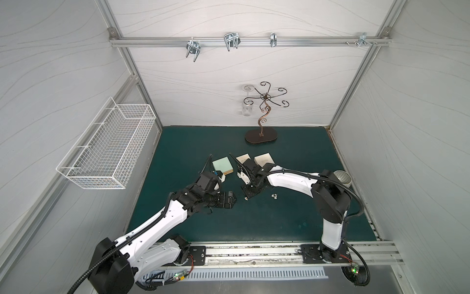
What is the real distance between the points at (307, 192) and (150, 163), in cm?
89.1
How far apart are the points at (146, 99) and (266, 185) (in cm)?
86.6
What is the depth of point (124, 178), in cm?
60.2
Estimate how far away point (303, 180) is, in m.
0.54
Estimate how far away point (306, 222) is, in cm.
84.2
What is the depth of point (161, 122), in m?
1.24
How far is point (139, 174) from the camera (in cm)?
102.0
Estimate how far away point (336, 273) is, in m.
0.71
